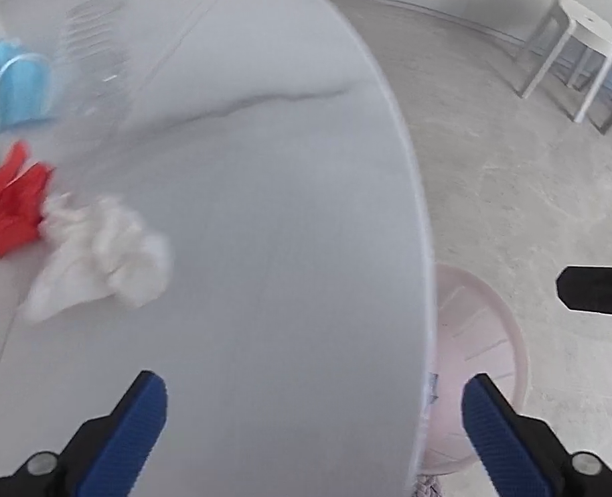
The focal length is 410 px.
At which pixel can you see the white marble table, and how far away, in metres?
[221, 240], 0.238 metres

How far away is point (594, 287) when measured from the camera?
0.431 feet

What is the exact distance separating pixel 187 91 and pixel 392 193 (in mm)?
173

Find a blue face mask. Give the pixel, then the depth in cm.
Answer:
[17,83], 25.8 cm

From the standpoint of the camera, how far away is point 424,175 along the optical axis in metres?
1.227

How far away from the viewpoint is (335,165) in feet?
0.882

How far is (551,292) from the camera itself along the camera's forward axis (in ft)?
3.534

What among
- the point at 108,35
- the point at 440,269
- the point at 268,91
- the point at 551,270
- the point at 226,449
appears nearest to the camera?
the point at 226,449

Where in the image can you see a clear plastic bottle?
[100, 53]

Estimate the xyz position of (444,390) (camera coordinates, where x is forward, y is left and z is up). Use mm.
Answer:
(606, -221, -225)

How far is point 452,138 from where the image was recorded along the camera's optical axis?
4.307 ft

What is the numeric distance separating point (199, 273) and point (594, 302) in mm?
198

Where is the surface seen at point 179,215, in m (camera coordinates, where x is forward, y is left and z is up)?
(0.244, 0.078, 0.021)

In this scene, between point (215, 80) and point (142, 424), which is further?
point (215, 80)

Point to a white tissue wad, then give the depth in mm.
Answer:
(100,257), 199 mm

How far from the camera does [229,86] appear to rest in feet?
0.982

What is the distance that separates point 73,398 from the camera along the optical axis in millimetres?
189

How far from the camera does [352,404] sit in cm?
20.0

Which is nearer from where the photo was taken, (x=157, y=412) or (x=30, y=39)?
(x=157, y=412)

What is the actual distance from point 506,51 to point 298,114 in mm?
1857

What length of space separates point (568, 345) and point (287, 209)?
1.121 m
